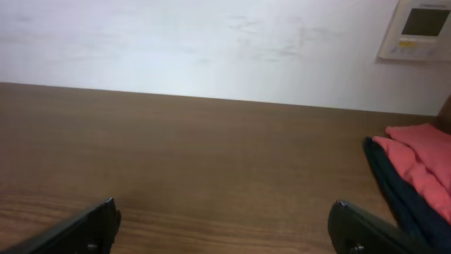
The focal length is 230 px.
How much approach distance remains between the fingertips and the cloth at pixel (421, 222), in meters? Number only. 0.136
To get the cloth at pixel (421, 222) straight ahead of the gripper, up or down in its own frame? down
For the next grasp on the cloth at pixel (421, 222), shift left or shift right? right
